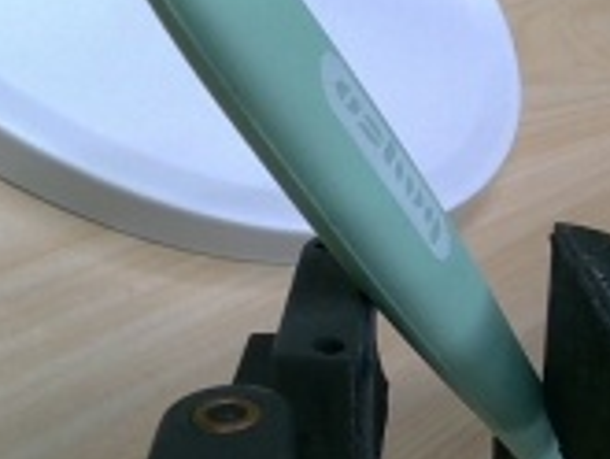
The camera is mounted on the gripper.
In this image, the depth of pixel (208,172) is roughly 18 cm.
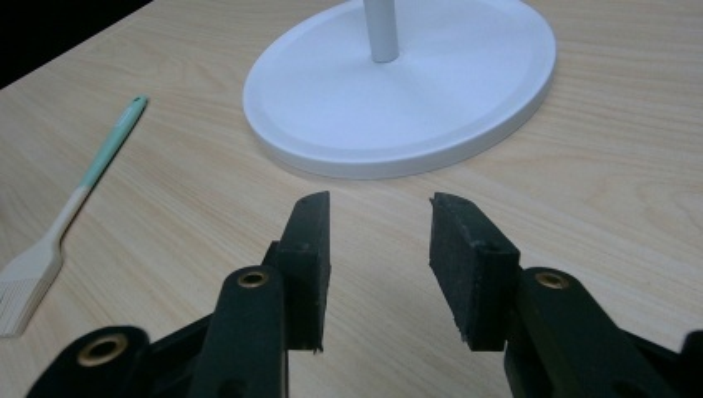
In this image, the depth of pixel (524,52) is roughly 22 cm.
